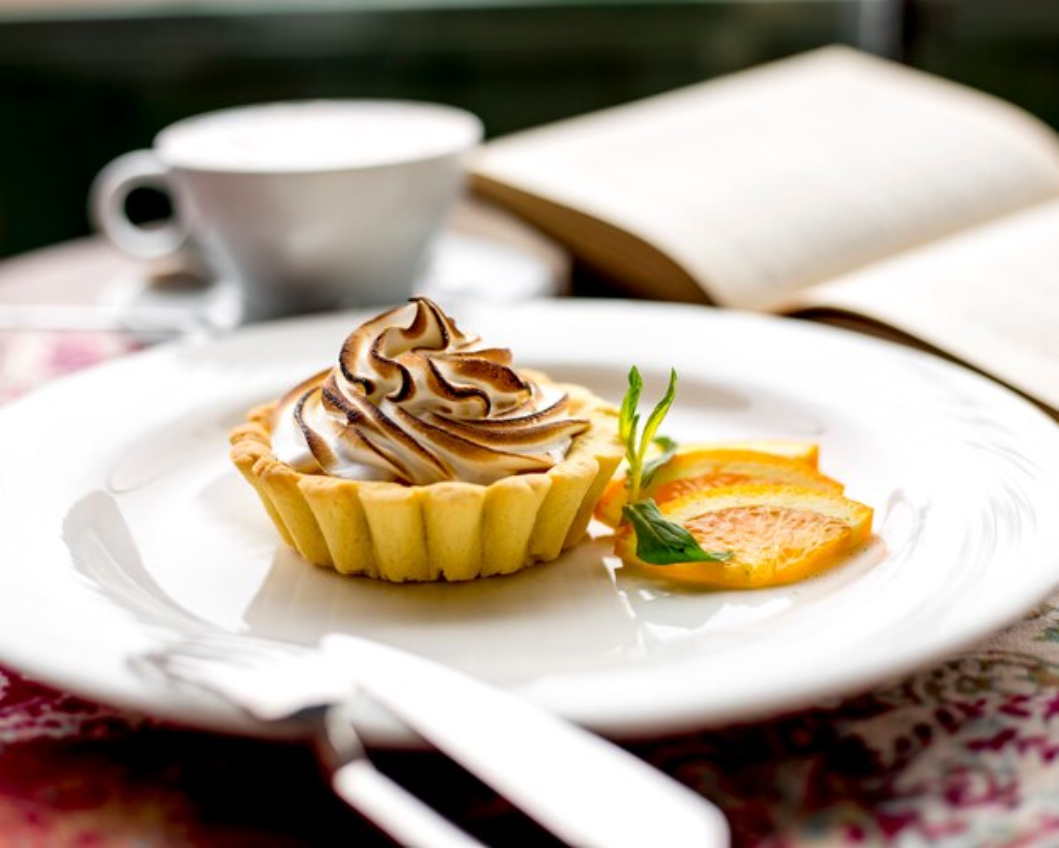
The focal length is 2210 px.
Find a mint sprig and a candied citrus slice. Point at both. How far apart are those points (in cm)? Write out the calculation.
Mint sprig: pixel (640, 476), depth ~ 50.0 cm
Candied citrus slice: pixel (760, 534), depth ~ 47.5 cm
Gap in the image plane ~ 2.7 cm
Depth gap = 50.0 - 47.5 = 2.5 cm
Distance = sqrt(gap in the image plane**2 + depth gap**2) = sqrt(2.7**2 + 2.5**2) = 3.7 cm
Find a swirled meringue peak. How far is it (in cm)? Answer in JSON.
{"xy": [422, 407], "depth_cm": 49.6}
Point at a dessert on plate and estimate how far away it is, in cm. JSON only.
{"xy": [428, 454], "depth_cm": 48.4}
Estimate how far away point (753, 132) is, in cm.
74.8
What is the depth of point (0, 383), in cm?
63.3
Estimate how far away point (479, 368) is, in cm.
50.1
